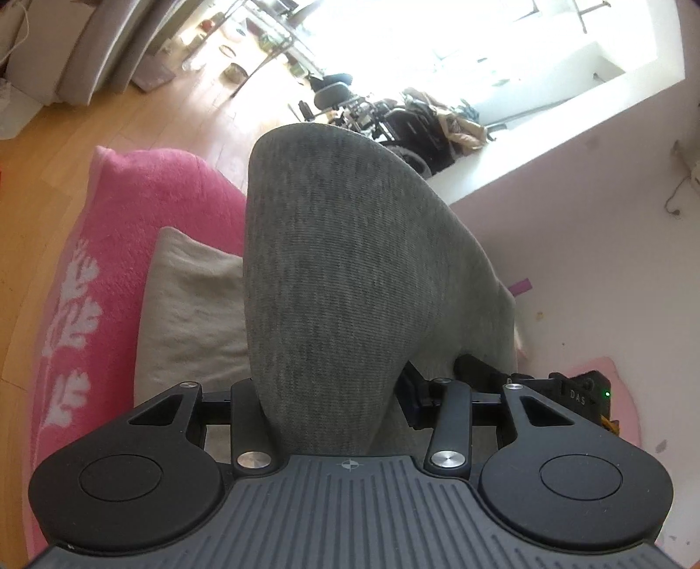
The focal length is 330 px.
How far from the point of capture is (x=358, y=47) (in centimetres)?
220.2

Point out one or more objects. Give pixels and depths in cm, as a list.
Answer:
- folded beige garment (193, 315): 19.4 cm
- grey knit garment (350, 263): 9.3 cm

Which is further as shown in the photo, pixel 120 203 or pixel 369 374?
pixel 120 203

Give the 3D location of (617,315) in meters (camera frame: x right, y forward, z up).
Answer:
(1.505, 1.398, -0.152)

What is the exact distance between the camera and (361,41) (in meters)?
2.158

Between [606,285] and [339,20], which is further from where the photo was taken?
[339,20]

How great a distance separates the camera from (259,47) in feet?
6.032

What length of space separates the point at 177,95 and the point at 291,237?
4.466 feet

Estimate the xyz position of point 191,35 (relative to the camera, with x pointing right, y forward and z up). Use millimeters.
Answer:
(-840, 1189, 1333)

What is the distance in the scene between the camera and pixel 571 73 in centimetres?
147.6

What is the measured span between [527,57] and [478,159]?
4.203ft

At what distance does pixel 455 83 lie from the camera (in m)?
2.183

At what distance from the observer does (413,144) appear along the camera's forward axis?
1757 mm

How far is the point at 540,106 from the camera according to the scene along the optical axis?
1.561 meters

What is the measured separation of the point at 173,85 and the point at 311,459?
1.458 m

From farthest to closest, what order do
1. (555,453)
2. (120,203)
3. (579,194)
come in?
1. (579,194)
2. (120,203)
3. (555,453)

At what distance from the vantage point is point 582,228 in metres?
1.641

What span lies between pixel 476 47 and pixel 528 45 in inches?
19.40
